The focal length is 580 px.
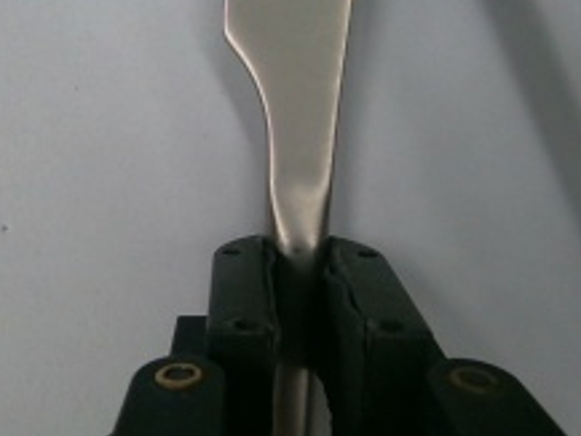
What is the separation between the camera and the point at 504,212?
111mm

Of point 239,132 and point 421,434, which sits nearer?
point 421,434

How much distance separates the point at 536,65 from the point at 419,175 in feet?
0.09

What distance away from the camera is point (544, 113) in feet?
0.36

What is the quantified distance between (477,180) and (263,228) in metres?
0.04

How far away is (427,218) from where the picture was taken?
0.360 feet

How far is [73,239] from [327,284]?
51 millimetres

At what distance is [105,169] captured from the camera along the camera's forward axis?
0.11 metres

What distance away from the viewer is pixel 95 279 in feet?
0.35

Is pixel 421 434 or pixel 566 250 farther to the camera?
pixel 566 250

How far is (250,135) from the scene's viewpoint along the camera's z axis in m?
0.10

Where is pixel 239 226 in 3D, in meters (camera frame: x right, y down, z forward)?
(-0.009, 0.001, 0.101)

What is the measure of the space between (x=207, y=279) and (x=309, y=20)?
0.163 ft

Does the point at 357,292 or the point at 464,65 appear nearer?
the point at 357,292

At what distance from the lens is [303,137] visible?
9.1cm

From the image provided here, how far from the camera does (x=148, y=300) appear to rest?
108 millimetres

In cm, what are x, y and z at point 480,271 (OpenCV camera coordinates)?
(3.5, 1.0, 11.1)

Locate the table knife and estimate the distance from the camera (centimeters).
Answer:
[298,68], 8.7 centimeters
